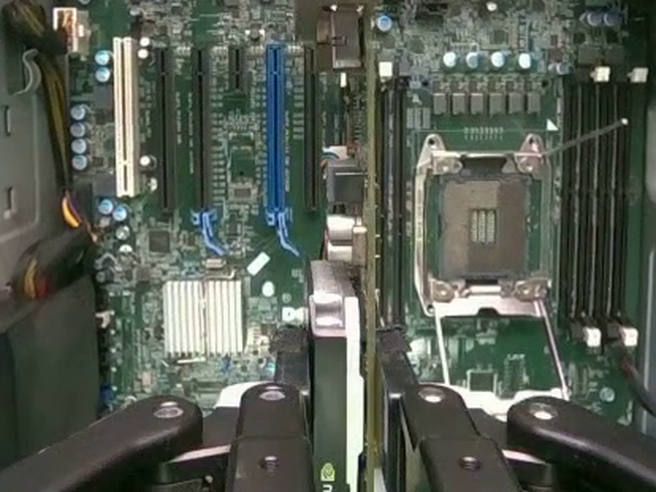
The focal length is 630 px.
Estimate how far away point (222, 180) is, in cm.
35.5
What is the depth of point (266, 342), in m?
0.359
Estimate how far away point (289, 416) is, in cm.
10.0
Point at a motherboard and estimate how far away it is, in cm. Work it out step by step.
Pixel: (221, 151)
Edge pixels: (73, 172), (640, 172)
Size in pixels = 640 − 73 = 567 px
Actual size ≈ 32.2 cm
Distance from the camera = focal length × actual size ÷ size in pixels = 630 × 32.2 ÷ 567 = 35.8 cm
